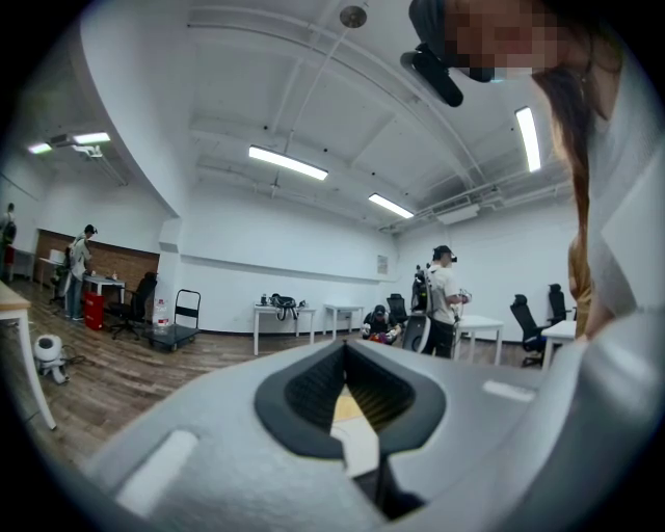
> Estimate the true distance between the point at (436, 319) and the point at (286, 267).
(A) 2.61 m
(B) 0.92 m
(C) 1.55 m
(D) 0.55 m
A
> Please tell me the depth of the point at (454, 140) as seen from the camera.
(A) 0.71 m
(B) 1.09 m
(C) 1.66 m
C
> For the point at (436, 319) and the point at (227, 189), whose distance to the camera is larger?
(A) the point at (436, 319)
(B) the point at (227, 189)
B
> What's the range from the camera to the point at (398, 177)?
(A) 1.32 m
(B) 2.67 m
B
> Along the viewing direction, how far away is the point at (469, 311)?
(A) 4.68 m
(B) 2.70 m
B
> ok so the point at (286, 267) and the point at (346, 299), which one is further away from the camera in this shot
(A) the point at (346, 299)
(B) the point at (286, 267)
A
> If you stretched a string from the point at (346, 299) straight to the point at (469, 311), how long would it be?
(A) 1.66 m
(B) 2.75 m
B
> The point at (398, 177) from the point at (227, 189), distance?
(A) 1.79 m
(B) 3.31 m
(C) 0.97 m
B
